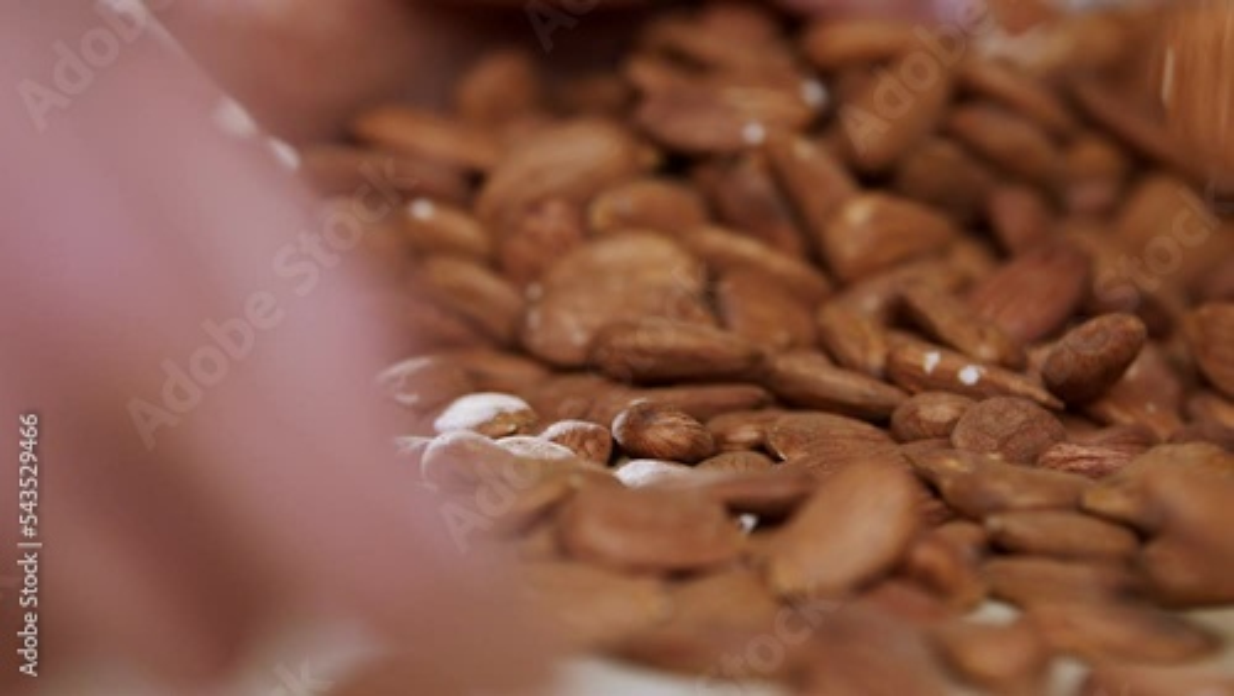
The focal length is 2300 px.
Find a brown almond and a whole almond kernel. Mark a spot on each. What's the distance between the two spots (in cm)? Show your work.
Brown almond: pixel (610, 294), depth ≈ 30.5 cm
Whole almond kernel: pixel (1121, 633), depth ≈ 22.1 cm
Difference in the image plane ≈ 6.0 cm
Depth difference = 30.5 - 22.1 = 8.4 cm
Distance = sqrt(difference in the image plane^2 + depth difference^2) = sqrt(6.0^2 + 8.4^2) = 10.3 cm
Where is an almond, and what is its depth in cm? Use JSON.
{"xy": [882, 235], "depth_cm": 32.2}
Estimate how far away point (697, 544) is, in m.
0.23
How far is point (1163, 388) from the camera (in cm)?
28.8
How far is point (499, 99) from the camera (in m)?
0.37
